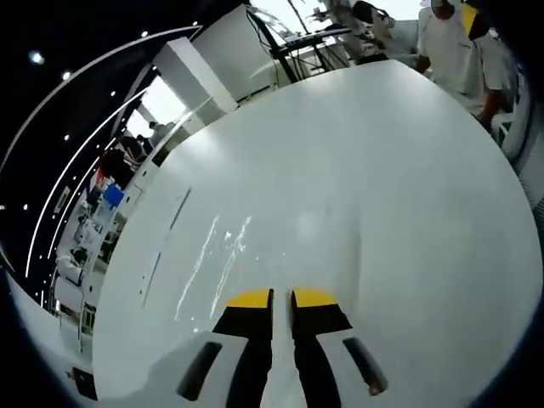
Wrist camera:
From the lens, point column 262, row 229 is about 0.209 m away.
From the lens, point column 258, row 110 is about 0.500 m away.
From the lens, the broad white round worktop @ column 357, row 187 is about 0.177 m away.
